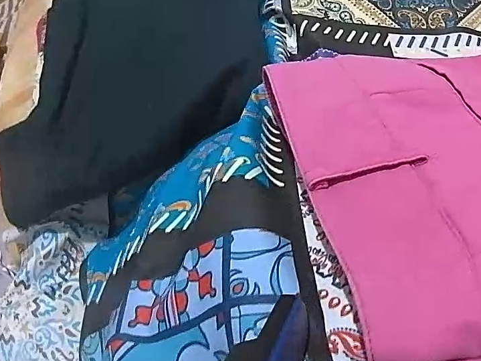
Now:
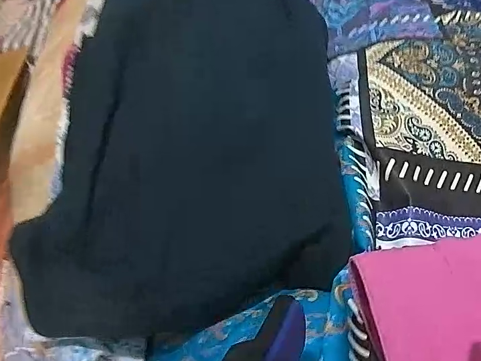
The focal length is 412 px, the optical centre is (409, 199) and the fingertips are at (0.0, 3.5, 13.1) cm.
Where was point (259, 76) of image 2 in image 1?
out of view
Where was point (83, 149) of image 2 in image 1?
[55, 69]
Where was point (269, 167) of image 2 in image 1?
[205, 38]
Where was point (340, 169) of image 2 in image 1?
[264, 36]
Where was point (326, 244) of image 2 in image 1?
[248, 76]
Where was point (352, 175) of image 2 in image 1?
[273, 36]
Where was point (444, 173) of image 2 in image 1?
[353, 32]
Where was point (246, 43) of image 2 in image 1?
out of view
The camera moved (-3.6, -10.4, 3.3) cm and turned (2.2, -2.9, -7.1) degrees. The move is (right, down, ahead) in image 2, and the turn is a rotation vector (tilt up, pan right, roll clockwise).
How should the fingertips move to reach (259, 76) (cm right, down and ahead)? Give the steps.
Match in image 1: out of view, so can't triangulate
Depth by eye ≈ 26.8 cm
Right of the camera ≈ -10.5 cm
Down from the camera ≈ -8.7 cm
Offset = (right, down, depth) - fingertips = (-10.5, -8.7, 26.8) - (0.0, 3.5, 13.1) = (-10.5, -12.2, 13.7) cm
If I closed now, would that point be between the fingertips? no
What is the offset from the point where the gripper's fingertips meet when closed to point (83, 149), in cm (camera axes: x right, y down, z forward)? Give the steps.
Match in image 1: (55, 69)
Lens distortion: too large to triangulate
Depth by eye ≈ 22.2 cm
Right of the camera ≈ -23.0 cm
Down from the camera ≈ -3.5 cm
Offset = (right, down, depth) - fingertips = (-23.0, -3.5, 22.2) - (0.0, 3.5, 13.1) = (-23.0, -7.0, 9.1) cm
If I closed now, would that point be between the fingertips? no
